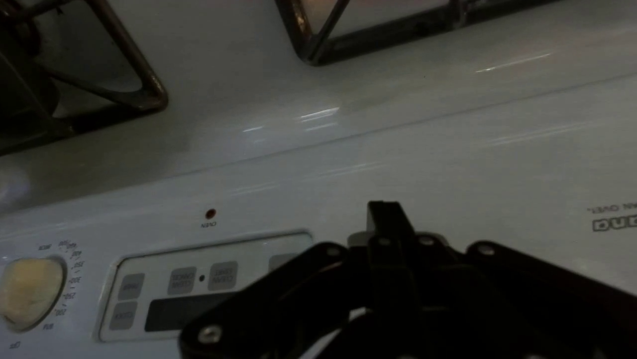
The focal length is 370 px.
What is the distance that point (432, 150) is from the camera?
0.207 m

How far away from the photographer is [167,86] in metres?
0.359

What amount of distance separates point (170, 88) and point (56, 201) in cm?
20.7

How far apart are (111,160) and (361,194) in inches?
12.89

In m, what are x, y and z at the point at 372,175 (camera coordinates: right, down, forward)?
(0.030, -0.004, 0.212)

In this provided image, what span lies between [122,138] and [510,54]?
38.7 cm

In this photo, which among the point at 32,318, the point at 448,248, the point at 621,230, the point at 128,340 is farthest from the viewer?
the point at 32,318

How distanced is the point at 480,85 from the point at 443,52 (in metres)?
0.041

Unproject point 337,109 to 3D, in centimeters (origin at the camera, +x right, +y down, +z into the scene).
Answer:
(1.5, -6.5, 33.3)

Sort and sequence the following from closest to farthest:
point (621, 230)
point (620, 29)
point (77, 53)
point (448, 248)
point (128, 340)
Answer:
point (448, 248)
point (621, 230)
point (128, 340)
point (620, 29)
point (77, 53)

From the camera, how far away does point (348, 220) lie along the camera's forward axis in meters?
0.202

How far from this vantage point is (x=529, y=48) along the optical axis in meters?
0.287

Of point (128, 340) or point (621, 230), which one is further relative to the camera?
point (128, 340)

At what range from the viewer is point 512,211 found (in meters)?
0.173

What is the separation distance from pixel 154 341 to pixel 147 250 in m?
0.060

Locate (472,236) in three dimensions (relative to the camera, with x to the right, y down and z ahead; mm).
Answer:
(72, 26, 174)

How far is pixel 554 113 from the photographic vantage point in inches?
7.60

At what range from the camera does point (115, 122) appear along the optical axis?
1.274 ft

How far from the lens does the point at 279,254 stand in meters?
0.210

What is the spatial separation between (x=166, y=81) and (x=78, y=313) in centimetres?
21.9

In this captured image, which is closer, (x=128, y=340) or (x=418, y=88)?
(x=128, y=340)

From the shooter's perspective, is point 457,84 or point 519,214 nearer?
point 519,214

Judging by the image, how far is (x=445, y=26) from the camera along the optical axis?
28.7cm
